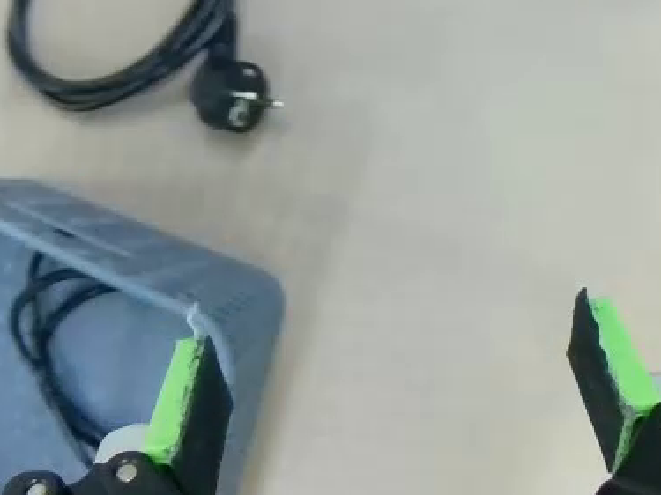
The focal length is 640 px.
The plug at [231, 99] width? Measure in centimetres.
Approx. 4.0 centimeters

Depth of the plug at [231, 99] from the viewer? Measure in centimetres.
Approx. 31.5 centimeters

